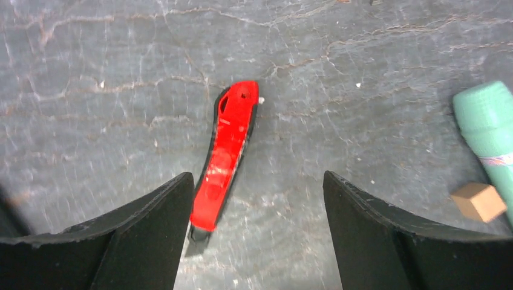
Would it be false to say the red utility knife at (227, 154) is to the right of the small cardboard cube at (479, 201) from the camera's view? Answer: Yes
Which of left or right would make the claim 'the small cardboard cube at (479, 201) isn't on the gripper's ___' a lie, judging by the camera view? Answer: Right
Cutting away the image from the bottom up, is the red utility knife at (227, 154) gone before the small cardboard cube at (479, 201)? Answer: No
A curtain is lowered over the photo from its top edge. Which of the red utility knife at (227, 154) or the small cardboard cube at (479, 201) gets covered first? Answer: The red utility knife
